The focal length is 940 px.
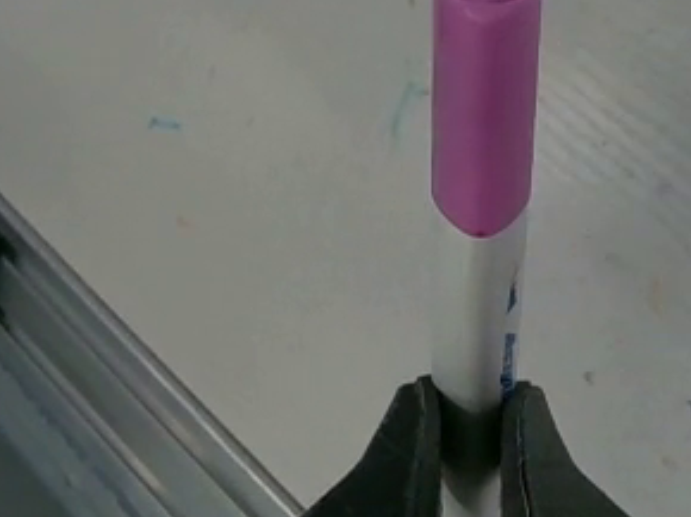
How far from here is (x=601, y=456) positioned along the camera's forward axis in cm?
27.0

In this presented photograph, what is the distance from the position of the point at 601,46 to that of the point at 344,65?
0.292 feet

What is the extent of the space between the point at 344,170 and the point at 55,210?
152 millimetres

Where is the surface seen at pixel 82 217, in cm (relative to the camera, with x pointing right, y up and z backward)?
(-10.5, 1.7, -39.6)

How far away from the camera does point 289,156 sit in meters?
0.32

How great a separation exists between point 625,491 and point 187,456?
7.04 inches

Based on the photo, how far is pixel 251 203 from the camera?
13.32 inches

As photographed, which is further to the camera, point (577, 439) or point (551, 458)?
point (577, 439)

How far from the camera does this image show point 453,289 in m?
0.12

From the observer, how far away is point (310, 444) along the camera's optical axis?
0.34m

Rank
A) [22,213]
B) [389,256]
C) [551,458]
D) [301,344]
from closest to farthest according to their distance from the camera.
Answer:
[551,458]
[389,256]
[301,344]
[22,213]

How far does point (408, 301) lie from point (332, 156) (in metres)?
0.05

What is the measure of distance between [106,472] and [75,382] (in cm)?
4.0

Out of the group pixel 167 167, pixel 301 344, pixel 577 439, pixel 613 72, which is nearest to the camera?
pixel 613 72

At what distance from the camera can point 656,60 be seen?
240mm

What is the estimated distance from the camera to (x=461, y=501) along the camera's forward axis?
13.4cm

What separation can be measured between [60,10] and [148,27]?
5.0cm

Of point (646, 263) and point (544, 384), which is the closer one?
point (646, 263)

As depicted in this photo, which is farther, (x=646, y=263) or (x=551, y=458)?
(x=646, y=263)

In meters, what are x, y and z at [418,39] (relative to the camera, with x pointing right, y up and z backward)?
(0.022, 0.067, -0.284)

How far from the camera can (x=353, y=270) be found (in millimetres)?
315

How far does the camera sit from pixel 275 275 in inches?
13.26

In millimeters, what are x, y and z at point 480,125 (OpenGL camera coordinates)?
(15, 15, -101)
